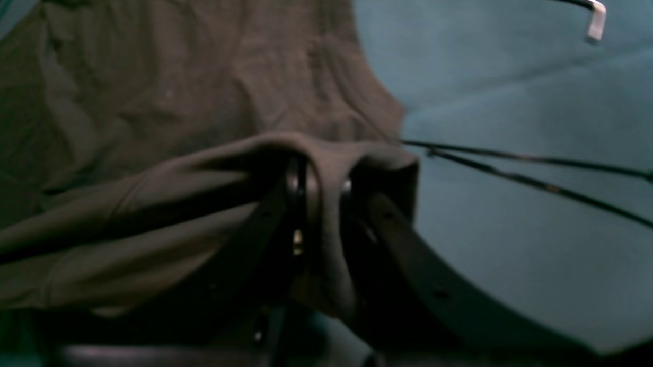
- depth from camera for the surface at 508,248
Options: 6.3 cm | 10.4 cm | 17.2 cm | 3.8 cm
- 17.2 cm
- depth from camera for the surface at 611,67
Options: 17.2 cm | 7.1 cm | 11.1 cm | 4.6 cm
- 17.2 cm
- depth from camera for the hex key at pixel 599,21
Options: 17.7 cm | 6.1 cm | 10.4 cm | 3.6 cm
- 17.7 cm
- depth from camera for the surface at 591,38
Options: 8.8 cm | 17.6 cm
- 17.6 cm
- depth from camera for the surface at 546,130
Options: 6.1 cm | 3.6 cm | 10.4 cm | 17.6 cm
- 17.6 cm
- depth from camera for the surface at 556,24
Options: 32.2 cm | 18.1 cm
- 18.1 cm
